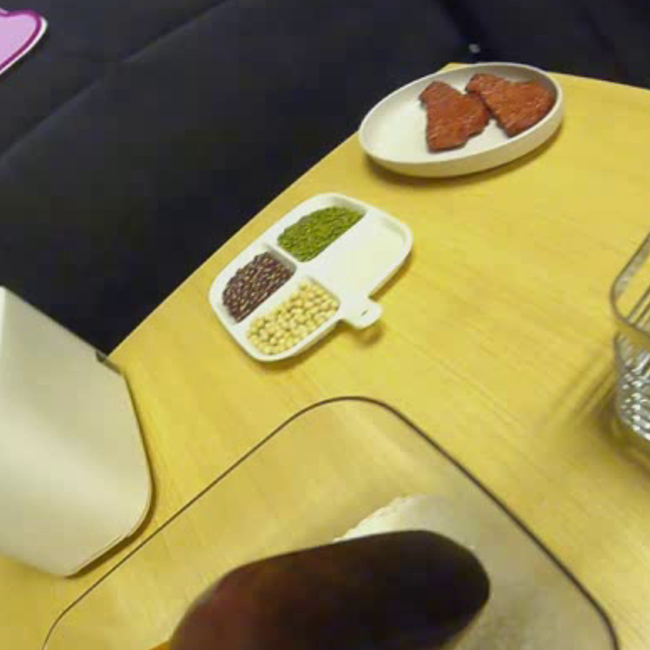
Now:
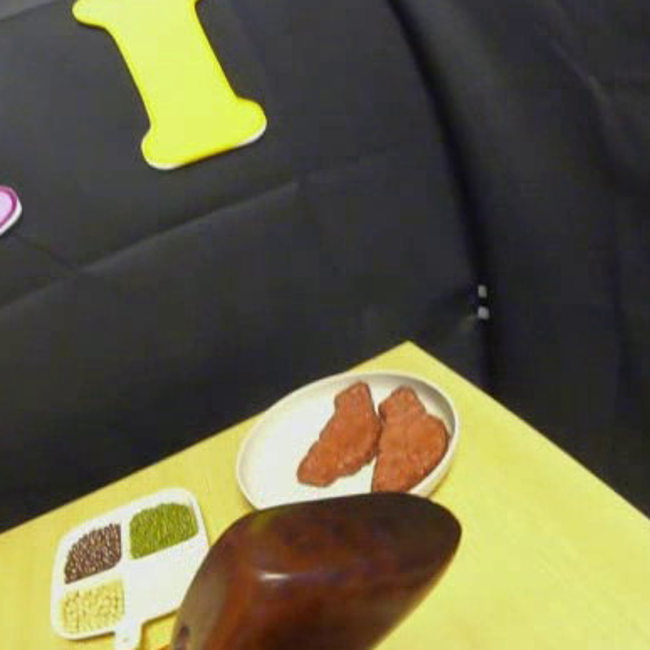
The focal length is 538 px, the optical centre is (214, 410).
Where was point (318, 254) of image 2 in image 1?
[329, 28]
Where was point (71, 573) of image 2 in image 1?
[239, 311]
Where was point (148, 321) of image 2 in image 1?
[199, 103]
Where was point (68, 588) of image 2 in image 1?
[245, 323]
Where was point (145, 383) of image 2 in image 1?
[214, 164]
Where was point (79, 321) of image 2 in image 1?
[133, 115]
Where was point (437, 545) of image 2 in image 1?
on the gripper
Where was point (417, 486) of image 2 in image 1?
[548, 126]
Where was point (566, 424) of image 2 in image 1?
hidden
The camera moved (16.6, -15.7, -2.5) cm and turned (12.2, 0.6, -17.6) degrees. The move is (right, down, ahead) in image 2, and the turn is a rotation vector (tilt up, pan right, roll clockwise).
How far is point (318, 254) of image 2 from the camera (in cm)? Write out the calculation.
Same point in image 1: (329, 28)
Lens distortion: too large to triangulate
Depth by eye: about 67.7 cm
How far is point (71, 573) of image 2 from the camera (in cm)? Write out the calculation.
Same point in image 1: (239, 311)
Lens distortion: too large to triangulate
Depth by eye: about 47.0 cm
